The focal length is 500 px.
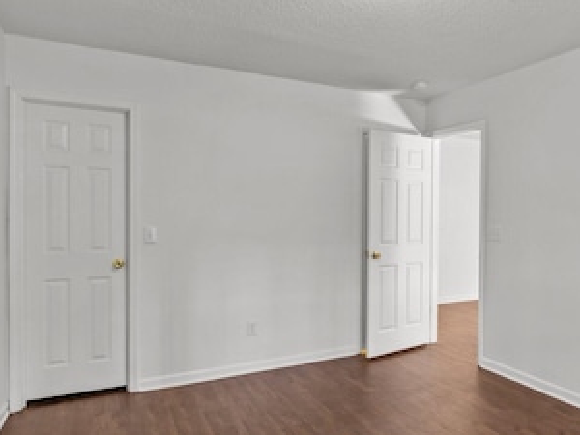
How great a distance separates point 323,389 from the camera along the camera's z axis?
3.71 meters

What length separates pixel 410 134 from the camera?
4737mm

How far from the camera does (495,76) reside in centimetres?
384

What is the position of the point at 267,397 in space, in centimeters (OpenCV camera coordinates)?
(-11, 128, 366)

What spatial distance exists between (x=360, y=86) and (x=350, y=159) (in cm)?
66

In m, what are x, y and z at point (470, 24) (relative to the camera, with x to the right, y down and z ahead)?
(1.10, -1.17, 2.84)

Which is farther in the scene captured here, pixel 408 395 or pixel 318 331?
pixel 318 331

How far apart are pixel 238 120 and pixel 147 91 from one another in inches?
26.4

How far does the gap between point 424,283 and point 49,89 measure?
3.35m

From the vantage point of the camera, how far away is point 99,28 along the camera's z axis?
3453 millimetres

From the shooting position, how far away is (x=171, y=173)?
13.3 ft

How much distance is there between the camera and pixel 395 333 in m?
4.53

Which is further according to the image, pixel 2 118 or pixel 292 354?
pixel 292 354

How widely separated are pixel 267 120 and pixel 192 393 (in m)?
2.19

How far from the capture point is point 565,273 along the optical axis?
3.15 meters

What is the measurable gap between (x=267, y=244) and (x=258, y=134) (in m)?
0.91

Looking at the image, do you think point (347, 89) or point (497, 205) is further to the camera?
point (347, 89)

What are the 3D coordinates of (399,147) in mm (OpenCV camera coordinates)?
(1049, -649, 4541)

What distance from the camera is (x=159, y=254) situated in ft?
13.2

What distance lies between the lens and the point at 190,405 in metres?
3.64

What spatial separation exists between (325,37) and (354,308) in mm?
2424
